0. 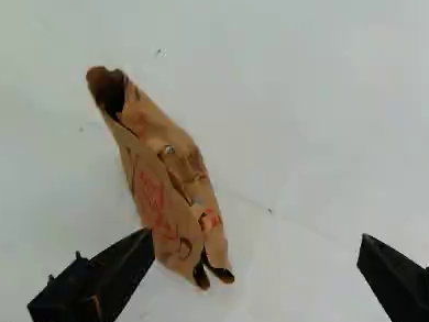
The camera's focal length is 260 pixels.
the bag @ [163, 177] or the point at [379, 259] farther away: bag @ [163, 177]
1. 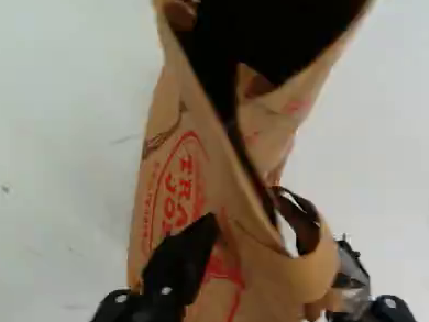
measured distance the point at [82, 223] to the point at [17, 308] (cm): 19.4
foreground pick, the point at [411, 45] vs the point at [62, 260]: point at [411, 45]
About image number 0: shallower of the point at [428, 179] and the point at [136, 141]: point at [136, 141]
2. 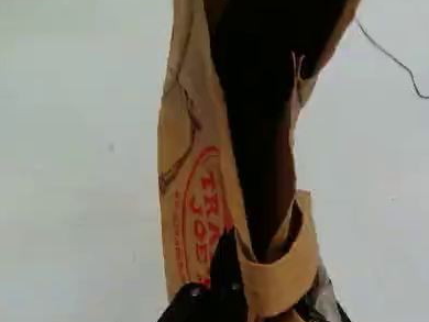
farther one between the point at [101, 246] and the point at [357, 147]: point at [357, 147]
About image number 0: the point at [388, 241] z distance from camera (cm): 75.1
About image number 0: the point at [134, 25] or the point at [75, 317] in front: point at [75, 317]
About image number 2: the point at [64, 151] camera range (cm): 100.5
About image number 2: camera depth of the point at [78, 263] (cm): 84.3
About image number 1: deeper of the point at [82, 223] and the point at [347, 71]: point at [82, 223]
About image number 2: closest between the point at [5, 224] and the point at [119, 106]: point at [5, 224]
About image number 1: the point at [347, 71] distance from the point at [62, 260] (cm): 52.2
